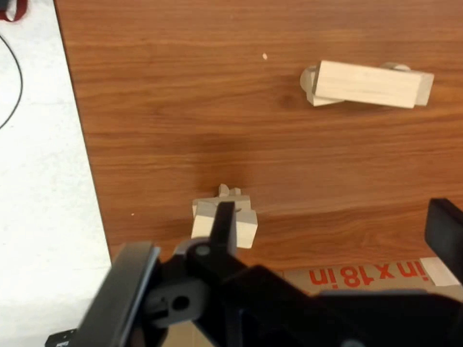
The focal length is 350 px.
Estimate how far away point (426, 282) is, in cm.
45.6
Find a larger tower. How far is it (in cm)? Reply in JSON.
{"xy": [369, 85], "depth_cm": 29.5}
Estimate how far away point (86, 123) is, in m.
0.358
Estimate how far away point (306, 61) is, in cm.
35.7
